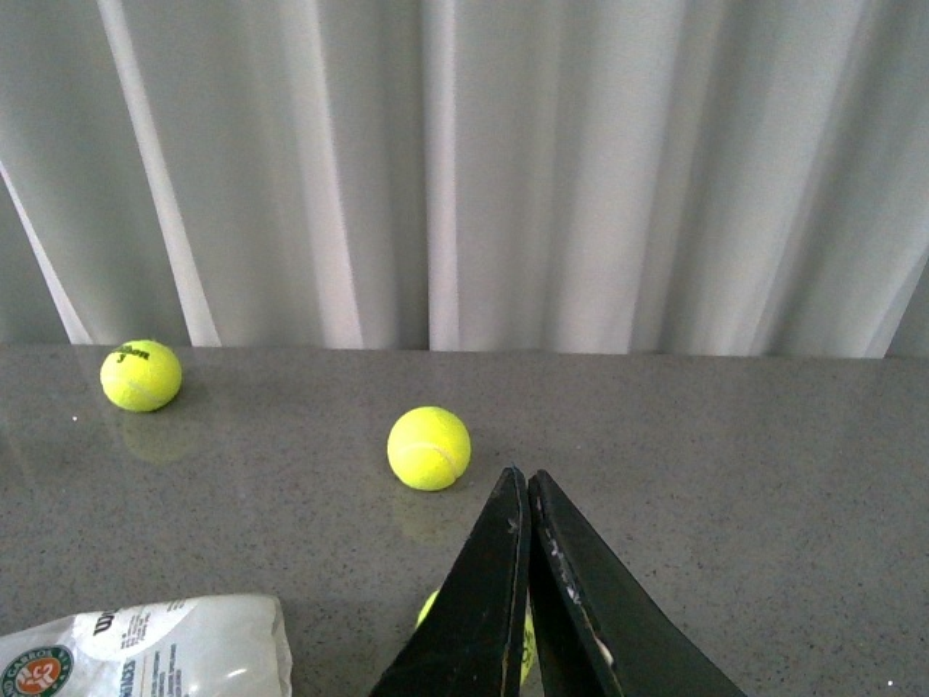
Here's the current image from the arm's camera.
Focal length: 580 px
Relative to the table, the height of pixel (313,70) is thirty centimetres.
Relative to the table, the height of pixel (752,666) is zero centimetres.
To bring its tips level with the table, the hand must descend twenty-seven centimetres.
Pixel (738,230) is fifteen centimetres above the table.
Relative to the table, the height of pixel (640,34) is thirty-three centimetres.
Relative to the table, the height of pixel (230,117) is twenty-five centimetres.
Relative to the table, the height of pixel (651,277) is nine centimetres.
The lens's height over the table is thirty-four centimetres.
